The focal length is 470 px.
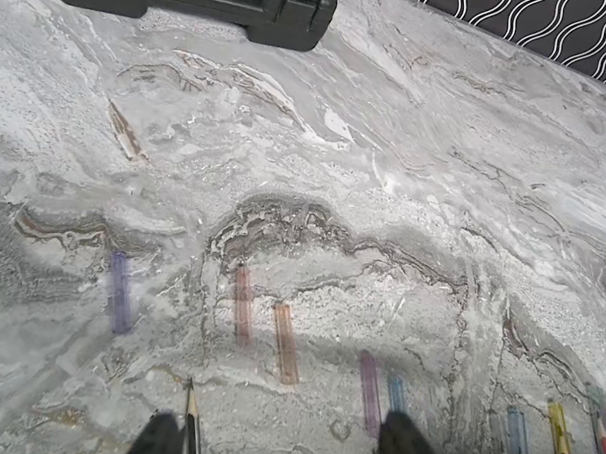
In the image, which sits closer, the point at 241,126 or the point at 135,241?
the point at 135,241

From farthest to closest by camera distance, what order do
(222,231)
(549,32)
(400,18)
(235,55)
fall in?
(549,32) → (400,18) → (235,55) → (222,231)

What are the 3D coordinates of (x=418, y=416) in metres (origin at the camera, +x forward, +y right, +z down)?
(0.330, 0.076, 0.118)

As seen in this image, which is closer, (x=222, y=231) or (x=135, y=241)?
(x=135, y=241)

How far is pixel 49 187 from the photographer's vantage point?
0.941ft

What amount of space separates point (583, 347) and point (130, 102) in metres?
0.421

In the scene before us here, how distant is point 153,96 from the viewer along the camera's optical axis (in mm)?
345

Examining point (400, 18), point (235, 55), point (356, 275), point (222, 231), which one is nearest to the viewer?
point (222, 231)

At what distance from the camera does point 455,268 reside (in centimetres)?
40.0

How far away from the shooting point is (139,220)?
11.91 inches

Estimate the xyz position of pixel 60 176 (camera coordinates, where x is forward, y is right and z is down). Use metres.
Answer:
(0.291, -0.157, -0.031)

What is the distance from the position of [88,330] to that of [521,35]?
0.640 metres

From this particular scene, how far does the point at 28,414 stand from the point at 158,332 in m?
0.074

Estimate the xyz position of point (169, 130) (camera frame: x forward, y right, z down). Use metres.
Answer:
(0.339, -0.100, -0.069)

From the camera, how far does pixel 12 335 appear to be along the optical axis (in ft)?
0.816

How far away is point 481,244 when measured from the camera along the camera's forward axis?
42.5 centimetres

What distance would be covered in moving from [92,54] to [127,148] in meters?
0.082

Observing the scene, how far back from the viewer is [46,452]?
237 mm

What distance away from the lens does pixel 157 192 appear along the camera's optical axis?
12.42 inches

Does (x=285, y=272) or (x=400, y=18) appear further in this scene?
(x=400, y=18)

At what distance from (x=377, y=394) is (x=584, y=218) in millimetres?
328

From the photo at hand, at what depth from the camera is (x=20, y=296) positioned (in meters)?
0.257

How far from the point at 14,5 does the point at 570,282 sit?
521mm
